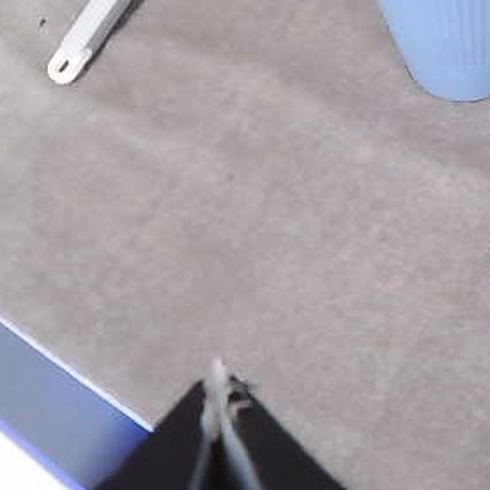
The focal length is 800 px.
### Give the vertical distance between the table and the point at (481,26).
About 2.7 in

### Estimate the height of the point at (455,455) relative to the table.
About 0.0 in

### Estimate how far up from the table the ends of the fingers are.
About 8.2 in

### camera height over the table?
About 13.3 in

